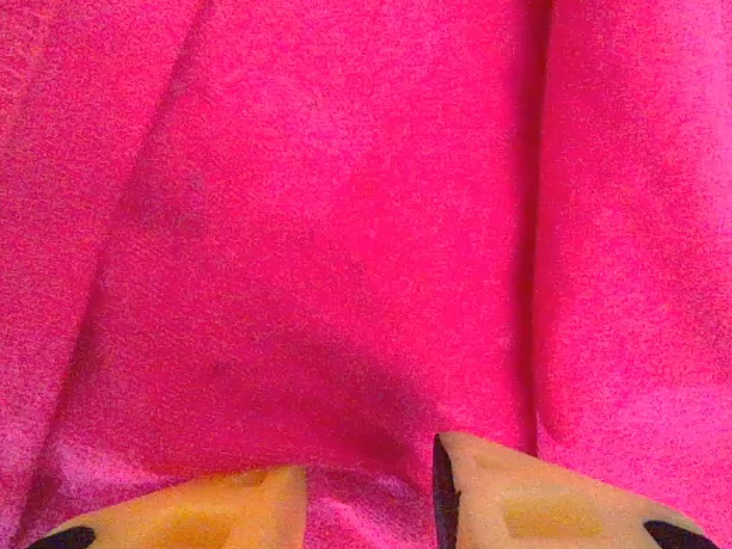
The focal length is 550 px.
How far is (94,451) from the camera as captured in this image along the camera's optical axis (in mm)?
81

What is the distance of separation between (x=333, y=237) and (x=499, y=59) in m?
0.038

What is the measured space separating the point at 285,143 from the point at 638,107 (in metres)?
0.055

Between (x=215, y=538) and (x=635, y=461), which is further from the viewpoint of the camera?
(x=635, y=461)

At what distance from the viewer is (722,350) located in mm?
101

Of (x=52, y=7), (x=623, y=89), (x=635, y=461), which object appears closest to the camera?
(x=52, y=7)

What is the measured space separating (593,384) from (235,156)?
0.072 m

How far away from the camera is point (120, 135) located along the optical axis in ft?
0.228

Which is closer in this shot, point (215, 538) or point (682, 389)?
point (215, 538)

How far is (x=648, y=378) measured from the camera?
0.101 meters

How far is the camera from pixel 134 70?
6.8 cm

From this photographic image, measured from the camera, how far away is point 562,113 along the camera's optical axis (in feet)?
0.289

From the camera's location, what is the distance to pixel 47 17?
0.211 ft

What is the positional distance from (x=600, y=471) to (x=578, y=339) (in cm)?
2.8

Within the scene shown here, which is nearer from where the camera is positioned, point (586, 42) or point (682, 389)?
point (586, 42)

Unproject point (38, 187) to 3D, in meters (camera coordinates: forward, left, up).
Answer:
(0.068, 0.041, 0.011)

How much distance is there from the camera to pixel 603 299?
3.75 inches

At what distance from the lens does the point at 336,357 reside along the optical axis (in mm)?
89

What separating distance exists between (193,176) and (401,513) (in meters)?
0.068

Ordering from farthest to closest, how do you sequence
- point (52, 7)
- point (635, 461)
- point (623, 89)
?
1. point (635, 461)
2. point (623, 89)
3. point (52, 7)

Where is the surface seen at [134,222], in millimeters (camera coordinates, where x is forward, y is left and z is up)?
(75, 32, 7)

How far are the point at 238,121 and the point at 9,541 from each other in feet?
0.227

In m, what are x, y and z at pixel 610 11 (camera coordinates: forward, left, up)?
(0.080, -0.036, 0.039)
